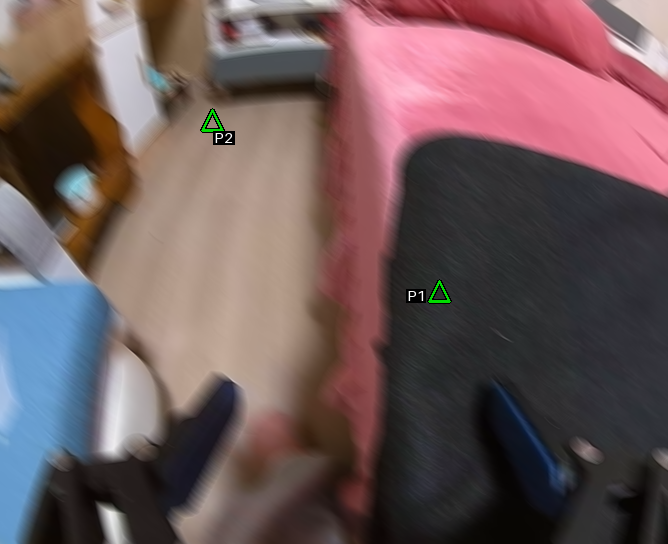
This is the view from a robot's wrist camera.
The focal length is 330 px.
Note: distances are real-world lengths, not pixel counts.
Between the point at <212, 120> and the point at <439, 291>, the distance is 146.2 centimeters.
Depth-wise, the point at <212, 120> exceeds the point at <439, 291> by 114.9 centimeters.
